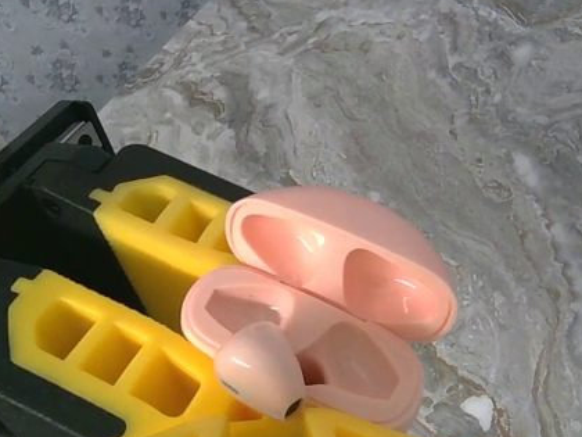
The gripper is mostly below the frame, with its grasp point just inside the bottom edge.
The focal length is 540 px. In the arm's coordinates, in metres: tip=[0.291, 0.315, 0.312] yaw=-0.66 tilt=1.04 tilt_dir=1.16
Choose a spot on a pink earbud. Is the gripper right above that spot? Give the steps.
Pink earbud: at (261, 371)
Spot straight below the gripper: (265, 436)
Error right in the image ≈ 0.005 m
Error up in the image ≈ 0.009 m
Image right, in the arm's axes = (cos(yaw), sin(yaw)) = (cos(-0.66), sin(-0.66)) = (0.790, -0.613)
Image up, in the arm's axes = (-sin(yaw), cos(yaw)) = (0.613, 0.790)
Move = error right × image right + error up × image up = 0.005 × (0.790, -0.613) + 0.009 × (0.613, 0.790) = (0.009, 0.004) m
Goal = tip + move = (0.291, 0.315) + (0.009, 0.004) = (0.300, 0.319) m
Distance to move = √(0.009² + 0.004²) = 0.010 m
Lined up (within 0.02 m)? 0.010 < 0.02, so yes
